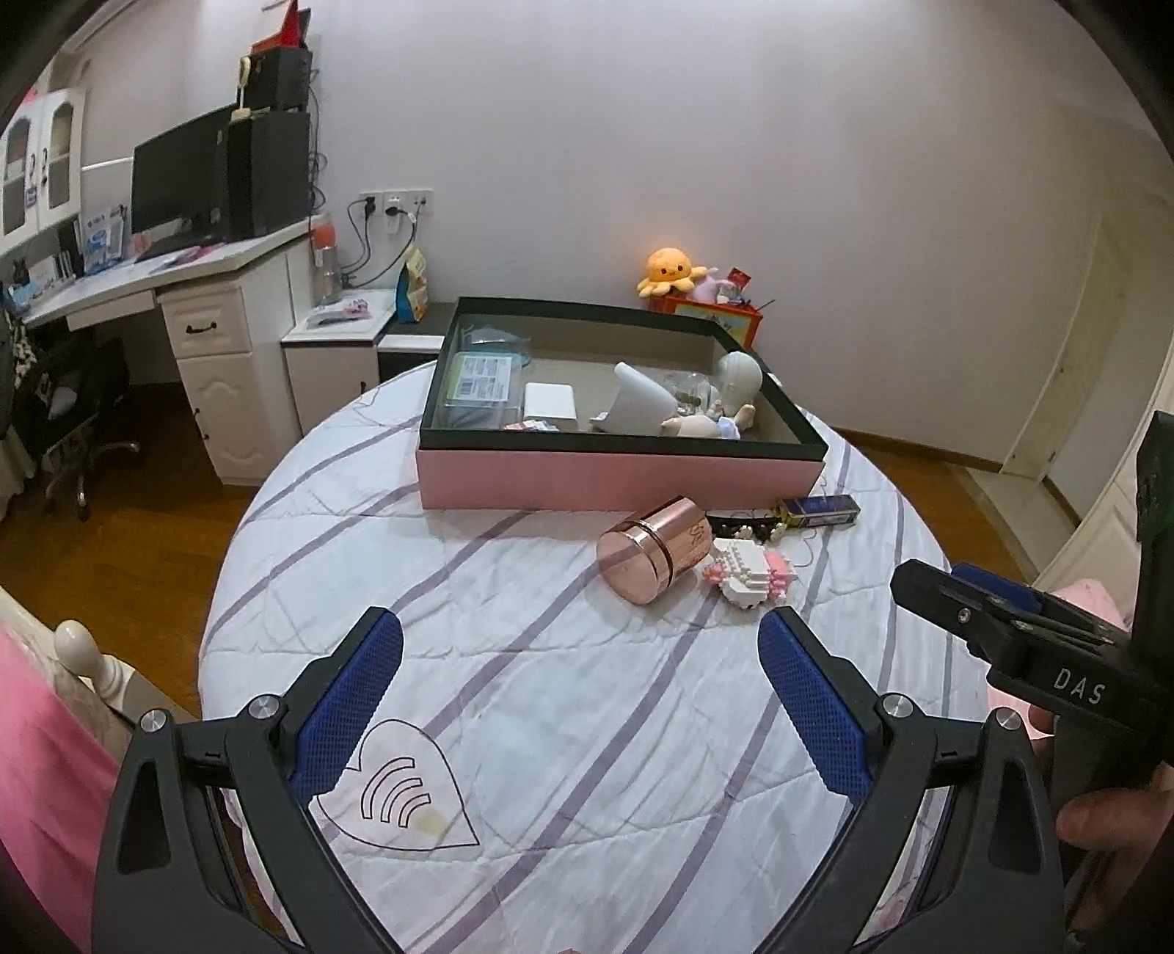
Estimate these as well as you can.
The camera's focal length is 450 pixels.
how long is the rose-gold canister near <646, 551> actually, not in the image
[m]
=> 0.066 m
How wide does the rose-gold canister near <646, 551> measure? [m]
=> 0.041 m
How far into the scene is the rose-gold canister near <646, 551>, counting from the camera? [m]
=> 0.226 m
Give me the depth of the orange plush octopus near <670, 269>. [m]
=> 1.210 m
